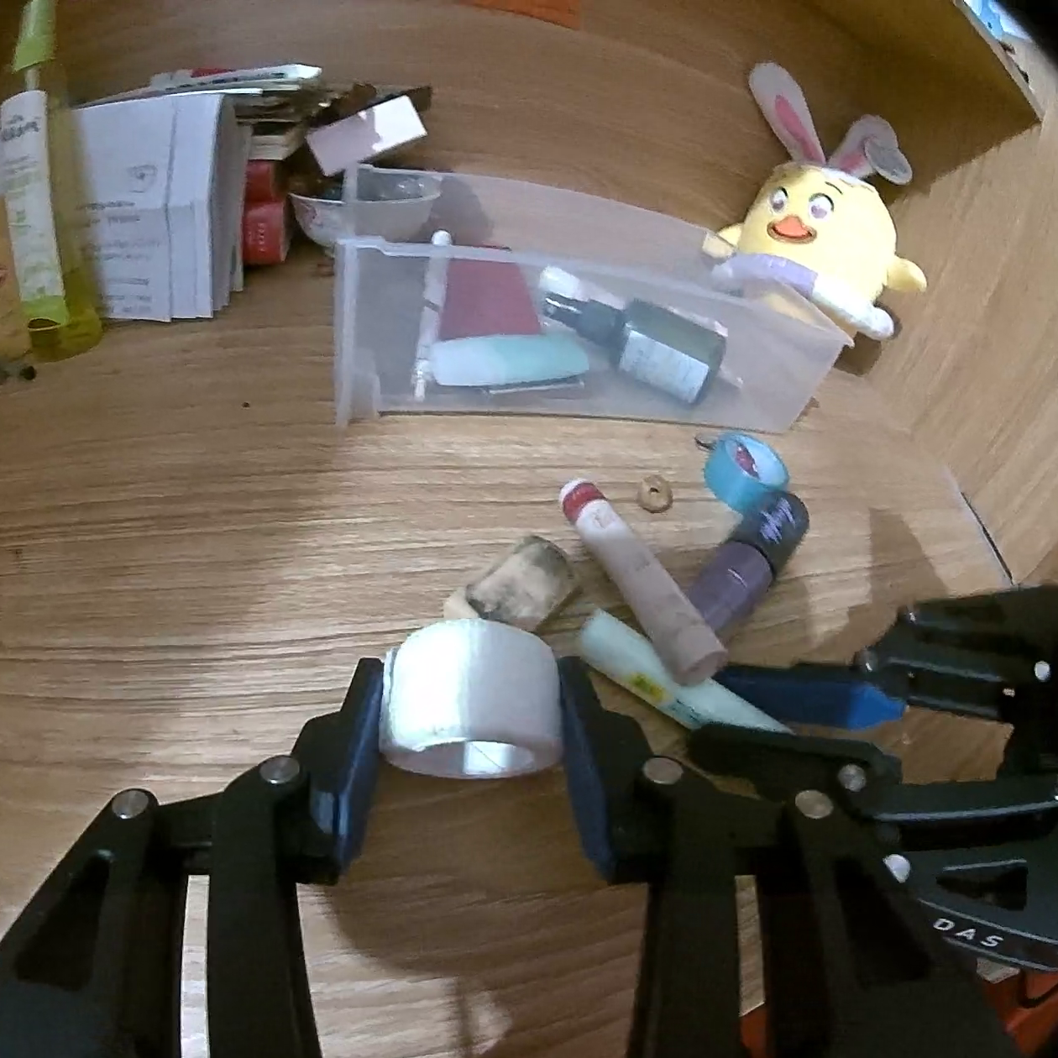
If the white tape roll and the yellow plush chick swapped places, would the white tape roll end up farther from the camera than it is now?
yes

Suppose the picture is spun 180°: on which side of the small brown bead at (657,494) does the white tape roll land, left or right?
right

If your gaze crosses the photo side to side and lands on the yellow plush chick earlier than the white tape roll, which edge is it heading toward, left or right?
left

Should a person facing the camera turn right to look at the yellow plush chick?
no

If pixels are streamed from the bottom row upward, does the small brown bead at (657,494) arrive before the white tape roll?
no

